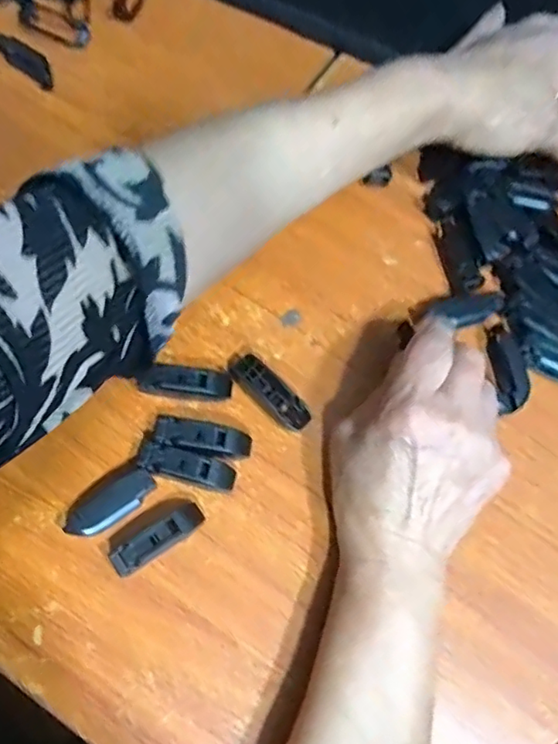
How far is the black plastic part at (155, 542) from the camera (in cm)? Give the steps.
Opposite edges: (110, 563), (196, 505)
True size ≈ 5.8 cm
Size in pixels = √((196 - 110)² + (563 - 505)²) = 104 px
Focal length ≈ 570 px
Depth = focal length · true size / size in pixels = 570 · 5.8 / 104 = 31.8 cm
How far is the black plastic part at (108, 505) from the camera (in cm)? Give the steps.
Opposite edges: (66, 533), (149, 473)
True size ≈ 5.8 cm
Size in pixels = √((149 - 66)² + (533 - 473)²) = 102 px
Depth = focal length · true size / size in pixels = 570 · 5.8 / 102 = 32.4 cm
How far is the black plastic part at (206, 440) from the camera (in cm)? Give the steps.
Opposite edges: (152, 425), (251, 449)
True size ≈ 5.9 cm
Size in pixels = √((251 - 152)² + (449 - 425)²) = 102 px
Depth = focal length · true size / size in pixels = 570 · 5.9 / 102 = 33.0 cm
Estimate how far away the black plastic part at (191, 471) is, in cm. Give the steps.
Opposite edges: (136, 454), (235, 480)
True size ≈ 5.8 cm
Size in pixels = √((235 - 136)² + (480 - 454)²) = 102 px
Depth = focal length · true size / size in pixels = 570 · 5.8 / 102 = 32.4 cm
